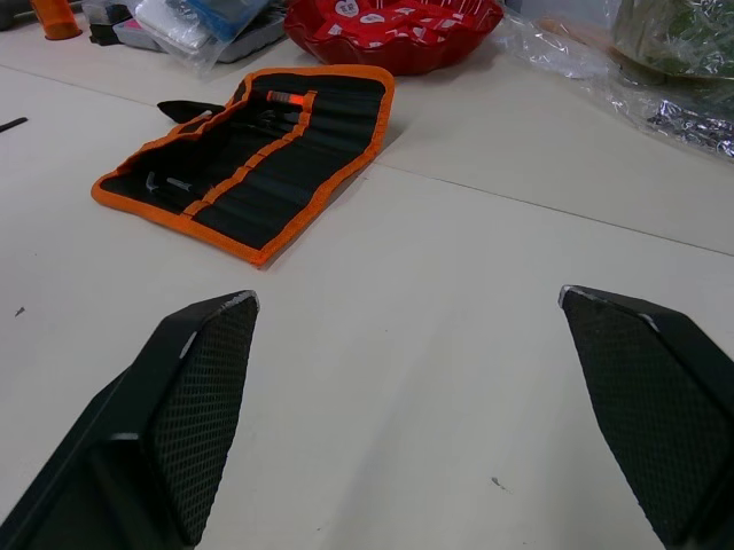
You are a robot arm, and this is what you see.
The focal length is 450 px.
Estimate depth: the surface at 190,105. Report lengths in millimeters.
403
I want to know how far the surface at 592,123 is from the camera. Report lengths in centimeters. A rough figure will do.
38
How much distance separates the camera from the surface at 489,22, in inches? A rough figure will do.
17
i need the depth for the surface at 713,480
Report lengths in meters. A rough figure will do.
0.06
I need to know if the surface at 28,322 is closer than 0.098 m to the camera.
no
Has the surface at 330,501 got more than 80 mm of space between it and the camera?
yes
